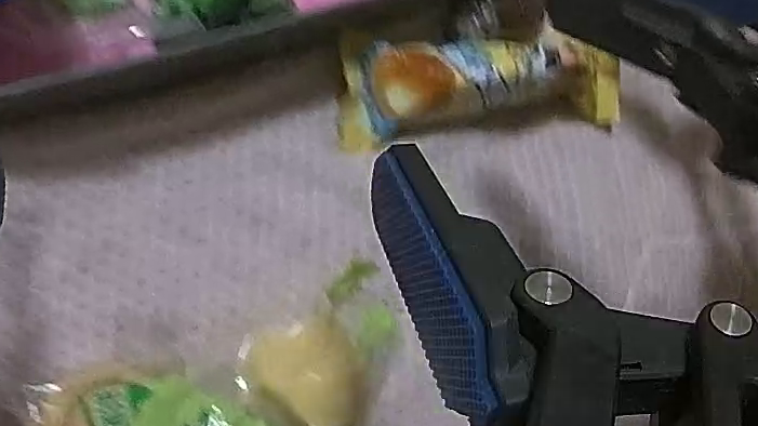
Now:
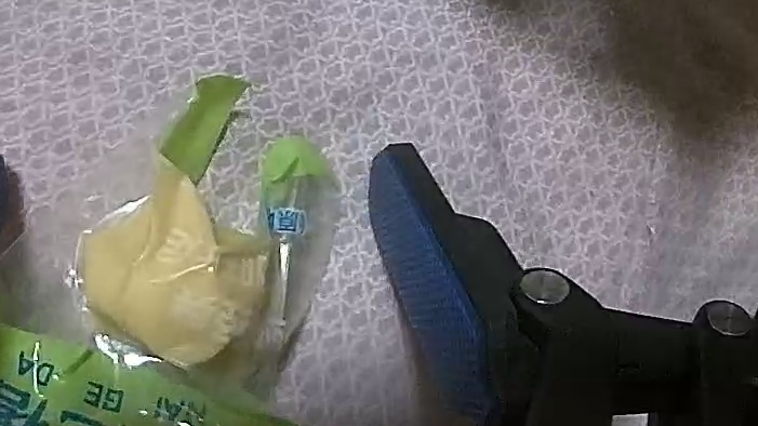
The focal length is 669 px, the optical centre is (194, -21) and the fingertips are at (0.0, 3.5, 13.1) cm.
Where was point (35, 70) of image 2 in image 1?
[223, 219]
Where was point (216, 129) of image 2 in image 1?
[344, 293]
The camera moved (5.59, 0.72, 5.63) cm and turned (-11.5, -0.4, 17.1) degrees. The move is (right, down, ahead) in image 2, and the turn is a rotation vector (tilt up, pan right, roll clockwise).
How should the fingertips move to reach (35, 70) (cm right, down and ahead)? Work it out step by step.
Match in image 1: (223, 219)
Lens distortion: small
Without the rotation = (223, 219) rotated by (11.5, 0.4, -17.1) degrees = (273, 59)
Shift in x = 273 - 35 = 238 px
Pixels from centre = 273 - 194 = 79 px
Depth = (focal length * move right - pixels from centre * move ahead) / shift = (669 * 5.59 - 79 * 5.63) / 238 = (3739.71 - 444.77) / 238 = 3294.94 / 238 = 13.8 cm
Right of the camera = (x - centre x) * depth / focal length = (35 - 194) * 13.8 / 669 = -3.3 cm
Down from the camera = (y - centre y) * depth / focal length = (70 - (-21)) * 13.8 / 669 = 1.9 cm
From the fingertips = (right, down, depth) - fingertips = (-3.3, 1.9, 13.8) - (0.0, 3.5, 13.1) = (-3.3, -1.6, 0.7) cm
If I closed now, would that point be between the fingertips? maybe
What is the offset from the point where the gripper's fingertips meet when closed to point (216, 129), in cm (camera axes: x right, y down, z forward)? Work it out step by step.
Match in image 1: (344, 293)
Lens distortion: too large to triangulate
Estimated depth: about 12.4 cm
Right of the camera = (x - centre x) * depth / focal length = (216 - 194) * 12.4 / 669 = 0.4 cm
Down from the camera = (y - centre y) * depth / focal length = (129 - (-21)) * 12.4 / 669 = 2.8 cm
From the fingertips = (right, down, depth) - fingertips = (0.4, 2.8, 12.4) - (0.0, 3.5, 13.1) = (0.4, -0.7, -0.7) cm
If I closed now, would that point be between the fingertips? yes
